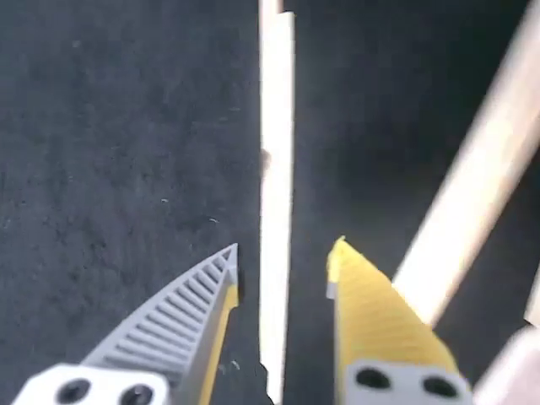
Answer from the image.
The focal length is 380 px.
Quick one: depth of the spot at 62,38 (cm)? It's roughly 17.7cm from the lens.
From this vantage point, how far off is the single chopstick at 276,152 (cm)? Roughly 18.2cm.
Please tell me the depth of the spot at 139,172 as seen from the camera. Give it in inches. Looks like 7.4in.
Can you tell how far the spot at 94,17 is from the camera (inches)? Looks like 6.9in.
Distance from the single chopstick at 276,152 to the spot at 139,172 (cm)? roughly 6.8cm
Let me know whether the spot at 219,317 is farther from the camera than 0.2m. No.
